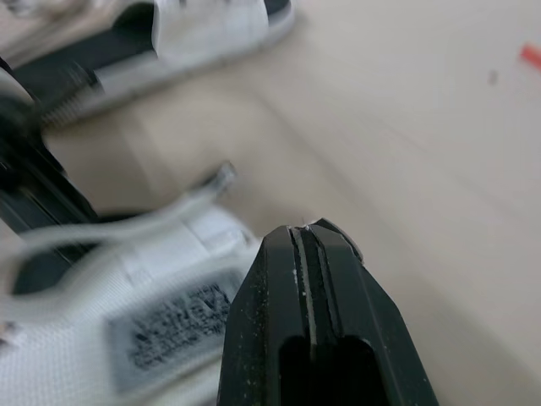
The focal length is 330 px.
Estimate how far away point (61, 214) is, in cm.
14.8
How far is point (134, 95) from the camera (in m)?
0.256
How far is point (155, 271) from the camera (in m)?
0.101
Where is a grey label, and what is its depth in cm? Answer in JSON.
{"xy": [170, 331], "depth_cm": 8.7}
